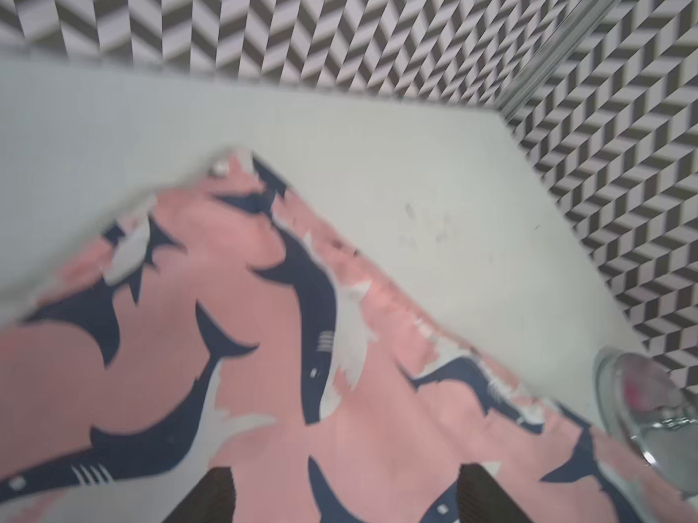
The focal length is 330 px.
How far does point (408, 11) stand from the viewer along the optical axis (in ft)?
1.313

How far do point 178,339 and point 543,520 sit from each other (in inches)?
11.85

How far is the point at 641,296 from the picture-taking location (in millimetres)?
561

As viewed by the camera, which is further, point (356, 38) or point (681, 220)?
point (681, 220)

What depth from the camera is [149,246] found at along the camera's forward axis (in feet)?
0.712

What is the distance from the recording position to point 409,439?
0.240 metres

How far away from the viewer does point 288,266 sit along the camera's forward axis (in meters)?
0.262

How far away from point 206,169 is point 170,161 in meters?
0.028

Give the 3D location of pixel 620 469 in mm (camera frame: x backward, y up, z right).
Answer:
(-323, -179, 247)

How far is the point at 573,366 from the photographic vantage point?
1.261 feet

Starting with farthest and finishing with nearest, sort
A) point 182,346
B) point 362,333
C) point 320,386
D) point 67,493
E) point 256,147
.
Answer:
point 256,147, point 362,333, point 320,386, point 182,346, point 67,493

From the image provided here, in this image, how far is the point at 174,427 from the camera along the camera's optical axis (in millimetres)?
178

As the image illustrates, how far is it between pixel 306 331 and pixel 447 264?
184mm

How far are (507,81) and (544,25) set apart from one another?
3.20 inches

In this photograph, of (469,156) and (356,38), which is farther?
(469,156)

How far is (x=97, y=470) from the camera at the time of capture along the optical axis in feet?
0.504

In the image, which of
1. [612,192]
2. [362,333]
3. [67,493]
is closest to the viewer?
[67,493]

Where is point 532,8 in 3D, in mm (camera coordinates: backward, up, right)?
(-486, 316, 242)

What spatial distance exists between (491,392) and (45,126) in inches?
16.05

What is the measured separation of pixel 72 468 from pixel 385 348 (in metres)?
0.208

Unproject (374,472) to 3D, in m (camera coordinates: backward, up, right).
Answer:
(-0.220, -0.132, 0.017)

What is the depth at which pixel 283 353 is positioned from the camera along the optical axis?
0.229 m
